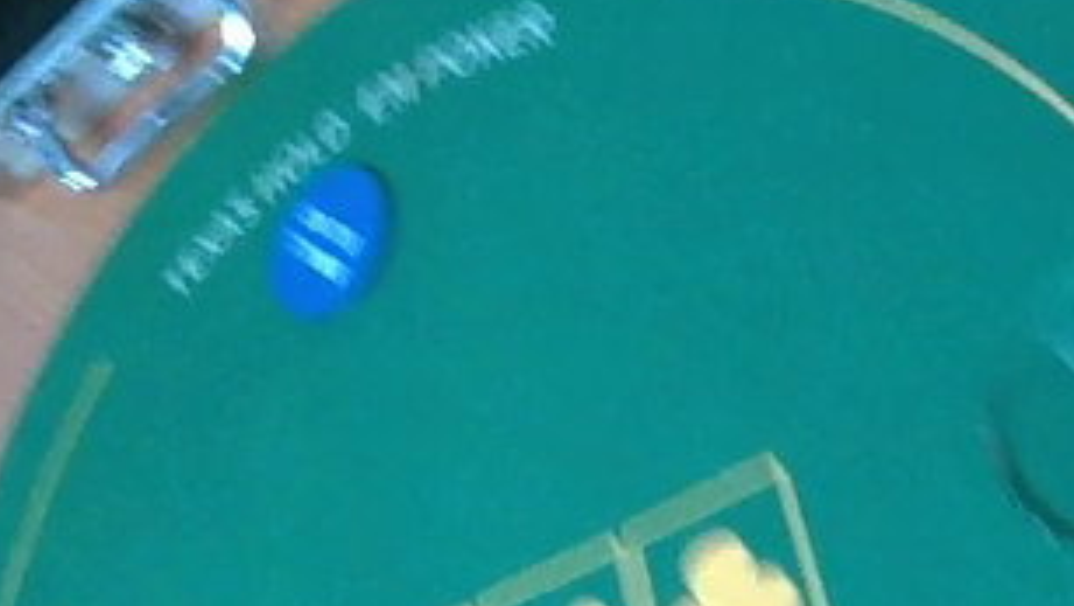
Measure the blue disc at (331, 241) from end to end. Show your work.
Actual span ≈ 4.7 cm
Endpoints: (298, 309), (368, 168)
Span in pixels = √((368 − 298)² + (309 − 168)²) = 157 px
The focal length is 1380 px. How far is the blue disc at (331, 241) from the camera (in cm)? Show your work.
Depth = focal length × actual span / span in pixels = 1380 × 4.7 / 157 = 41.3 cm
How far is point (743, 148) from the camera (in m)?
0.335
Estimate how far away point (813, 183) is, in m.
0.321
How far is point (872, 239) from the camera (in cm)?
30.8
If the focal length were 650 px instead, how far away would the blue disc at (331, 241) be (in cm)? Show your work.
Depth = focal length × actual span / span in pixels = 650 × 4.7 / 157 = 19.5 cm
